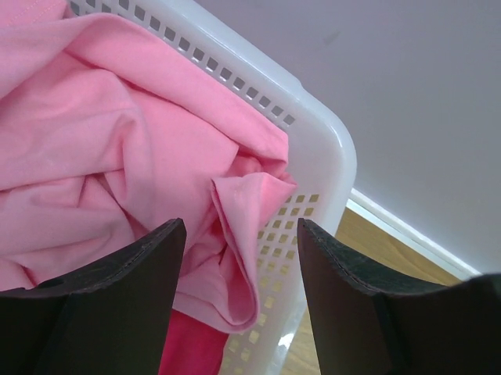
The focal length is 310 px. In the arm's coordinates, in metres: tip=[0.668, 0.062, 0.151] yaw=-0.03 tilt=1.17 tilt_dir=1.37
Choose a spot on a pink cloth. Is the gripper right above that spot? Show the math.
Pink cloth: at (122, 140)
Spot straight below the gripper: (221, 232)
Offset right in the image ≈ -0.057 m
Offset up in the image ≈ 0.042 m
Image right, in the arm's axes = (cos(yaw), sin(yaw)) = (cos(-0.03), sin(-0.03)) = (1.000, -0.030)
Image up, in the arm's axes = (-sin(yaw), cos(yaw)) = (0.030, 1.000)
Move = offset right · image right + offset up · image up = -0.057 · (1.000, -0.030) + 0.042 · (0.030, 1.000) = (-0.056, 0.044) m
New position = tip + move = (0.668, 0.062) + (-0.056, 0.044) = (0.612, 0.106) m
Distance to move = √((-0.056)² + 0.044²) = 0.071 m
Lined up (within 0.02 m)? 0.071 ≥ 0.02, so no
